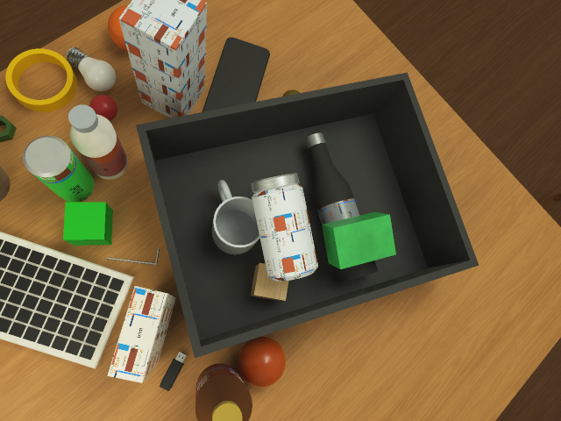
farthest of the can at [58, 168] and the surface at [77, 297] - The surface at [77, 297].
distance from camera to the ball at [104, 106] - 64.2 cm.
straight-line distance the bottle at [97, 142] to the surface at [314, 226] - 34.0 cm.
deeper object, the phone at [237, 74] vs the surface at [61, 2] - The surface at [61, 2].
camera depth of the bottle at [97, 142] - 53.8 cm.
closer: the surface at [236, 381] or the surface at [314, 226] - The surface at [236, 381].
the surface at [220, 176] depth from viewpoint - 68.7 cm.
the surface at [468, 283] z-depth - 72.7 cm.
